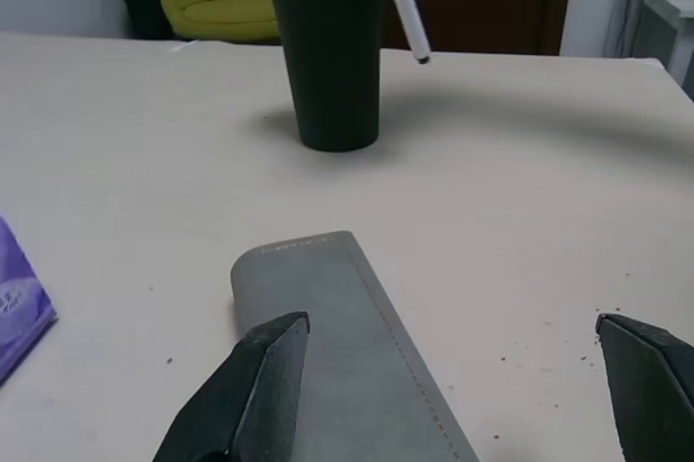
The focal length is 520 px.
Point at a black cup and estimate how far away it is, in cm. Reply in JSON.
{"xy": [328, 22], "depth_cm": 31.9}
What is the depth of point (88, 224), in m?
0.29
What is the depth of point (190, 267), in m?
0.26
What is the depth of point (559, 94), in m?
0.49
